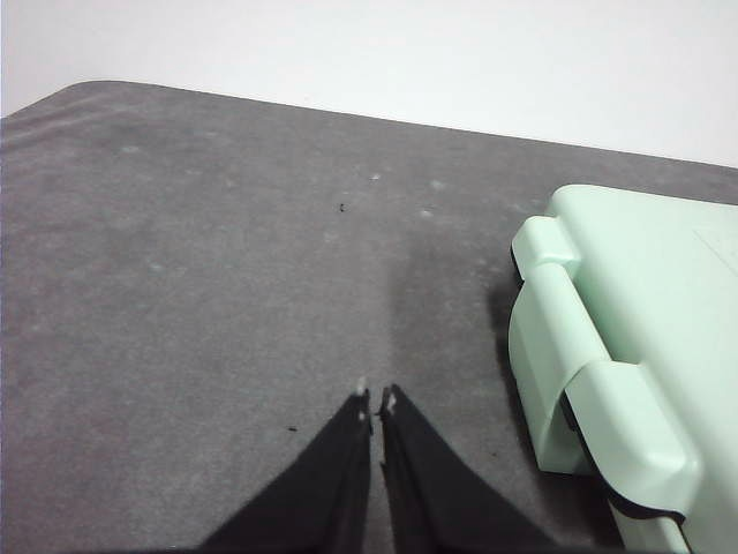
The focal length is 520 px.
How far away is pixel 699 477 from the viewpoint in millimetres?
168

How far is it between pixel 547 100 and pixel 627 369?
54.5 centimetres

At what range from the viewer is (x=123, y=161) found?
472 mm

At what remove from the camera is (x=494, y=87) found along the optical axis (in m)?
0.66

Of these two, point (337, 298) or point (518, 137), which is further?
point (518, 137)

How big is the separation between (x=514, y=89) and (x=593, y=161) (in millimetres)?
134

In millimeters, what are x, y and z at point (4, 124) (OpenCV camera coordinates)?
(-358, -147, 503)

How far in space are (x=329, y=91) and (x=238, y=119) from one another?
0.407ft

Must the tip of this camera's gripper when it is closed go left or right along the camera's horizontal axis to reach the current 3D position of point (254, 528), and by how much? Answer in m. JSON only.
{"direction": "left", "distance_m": 0.017}

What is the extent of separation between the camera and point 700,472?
0.17 m

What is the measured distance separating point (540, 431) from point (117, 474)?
188mm

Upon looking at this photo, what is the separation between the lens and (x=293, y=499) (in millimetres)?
76

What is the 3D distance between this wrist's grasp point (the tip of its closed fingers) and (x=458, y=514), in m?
0.05

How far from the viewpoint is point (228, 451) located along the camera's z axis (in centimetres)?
23.9

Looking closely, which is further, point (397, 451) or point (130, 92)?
point (130, 92)

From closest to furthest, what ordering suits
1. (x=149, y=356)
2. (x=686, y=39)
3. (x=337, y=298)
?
1. (x=149, y=356)
2. (x=337, y=298)
3. (x=686, y=39)

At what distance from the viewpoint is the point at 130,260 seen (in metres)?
0.35

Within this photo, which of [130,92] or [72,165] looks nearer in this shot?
[72,165]

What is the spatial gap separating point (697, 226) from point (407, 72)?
1.441 feet

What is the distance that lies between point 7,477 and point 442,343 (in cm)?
22.4

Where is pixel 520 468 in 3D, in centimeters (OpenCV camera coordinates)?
(6.9, 9.2, 25.3)

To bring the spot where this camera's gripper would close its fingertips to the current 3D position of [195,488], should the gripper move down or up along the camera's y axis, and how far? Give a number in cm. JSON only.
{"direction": "down", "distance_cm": 6.0}

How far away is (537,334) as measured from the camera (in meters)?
0.25

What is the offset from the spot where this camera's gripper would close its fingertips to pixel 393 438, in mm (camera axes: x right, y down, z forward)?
(2, 0, -27)

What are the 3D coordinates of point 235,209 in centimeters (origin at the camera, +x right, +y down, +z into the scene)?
(-11.6, -5.6, 42.7)

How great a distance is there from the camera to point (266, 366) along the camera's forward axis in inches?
11.28

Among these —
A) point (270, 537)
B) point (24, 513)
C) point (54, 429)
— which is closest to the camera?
point (270, 537)
